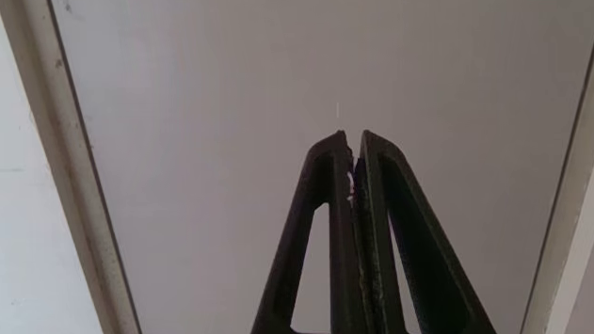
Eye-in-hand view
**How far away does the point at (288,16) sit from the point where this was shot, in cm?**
56.8 cm.

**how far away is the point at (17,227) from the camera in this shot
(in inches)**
It's about 26.6 in away.

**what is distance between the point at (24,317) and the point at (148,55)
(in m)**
Roughly 0.395 m.

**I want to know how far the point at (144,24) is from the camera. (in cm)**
The camera is 57.1 cm from the point at (144,24).

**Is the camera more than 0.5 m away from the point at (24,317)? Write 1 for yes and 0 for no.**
1

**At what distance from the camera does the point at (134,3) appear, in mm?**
Somewhere near 560 mm.

